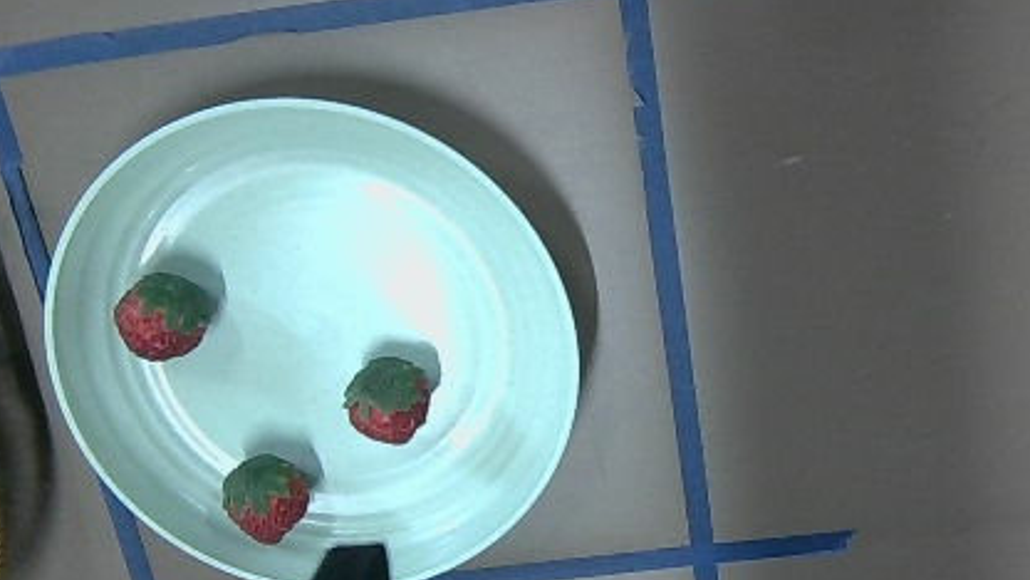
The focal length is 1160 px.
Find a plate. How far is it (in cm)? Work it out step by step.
Pixel: (350, 241)
Edge pixels: (48, 343), (575, 343)
Size in pixels = 575 - 48 = 527 px
Real size ~ 19.5 cm
Distance = focal length * real size / size in pixels = 1160 * 19.5 / 527 = 42.9 cm
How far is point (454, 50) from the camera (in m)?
0.412
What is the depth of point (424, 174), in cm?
41.6
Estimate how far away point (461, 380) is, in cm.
44.9
